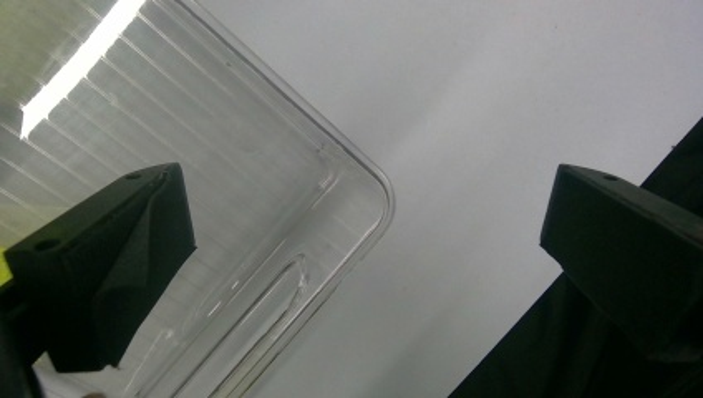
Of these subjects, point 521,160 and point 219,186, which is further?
point 521,160

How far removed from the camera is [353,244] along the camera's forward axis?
0.530 feet

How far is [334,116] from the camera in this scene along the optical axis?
0.529ft

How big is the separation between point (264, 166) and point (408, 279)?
8.6cm

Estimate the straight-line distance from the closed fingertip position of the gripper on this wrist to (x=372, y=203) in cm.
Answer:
5.8

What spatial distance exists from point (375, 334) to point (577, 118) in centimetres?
17.0

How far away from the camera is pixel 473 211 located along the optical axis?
183 mm

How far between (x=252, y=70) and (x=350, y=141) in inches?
2.02

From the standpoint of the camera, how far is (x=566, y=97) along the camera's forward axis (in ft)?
0.683

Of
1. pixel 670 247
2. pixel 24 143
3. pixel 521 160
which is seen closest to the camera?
pixel 670 247

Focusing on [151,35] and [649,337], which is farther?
[151,35]

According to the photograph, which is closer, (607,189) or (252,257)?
(607,189)

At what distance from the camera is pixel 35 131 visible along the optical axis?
0.410 ft

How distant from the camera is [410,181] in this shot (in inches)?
6.78

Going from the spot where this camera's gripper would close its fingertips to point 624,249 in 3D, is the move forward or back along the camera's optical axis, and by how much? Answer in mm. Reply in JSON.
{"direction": "back", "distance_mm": 38}

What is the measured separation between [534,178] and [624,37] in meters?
0.120

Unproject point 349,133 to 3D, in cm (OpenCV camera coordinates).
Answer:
(-0.1, -3.0, 16.3)

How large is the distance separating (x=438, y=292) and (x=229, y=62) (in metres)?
0.143

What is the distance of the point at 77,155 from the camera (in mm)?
128

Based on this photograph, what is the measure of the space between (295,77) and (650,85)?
0.234 metres

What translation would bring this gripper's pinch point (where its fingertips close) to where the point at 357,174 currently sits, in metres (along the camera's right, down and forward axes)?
(-0.002, -0.006, 0.056)

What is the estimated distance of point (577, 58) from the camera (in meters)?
0.213

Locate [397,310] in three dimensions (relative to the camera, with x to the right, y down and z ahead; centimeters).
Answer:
(2.2, 5.4, 17.5)

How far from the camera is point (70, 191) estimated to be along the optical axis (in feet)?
0.418

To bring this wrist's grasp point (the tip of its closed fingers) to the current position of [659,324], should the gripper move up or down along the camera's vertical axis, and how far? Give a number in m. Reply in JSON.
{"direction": "down", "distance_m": 0.027}

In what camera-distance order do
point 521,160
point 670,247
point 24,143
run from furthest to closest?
point 521,160
point 24,143
point 670,247

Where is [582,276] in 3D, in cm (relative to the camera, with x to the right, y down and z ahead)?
(5.1, 1.7, 7.9)
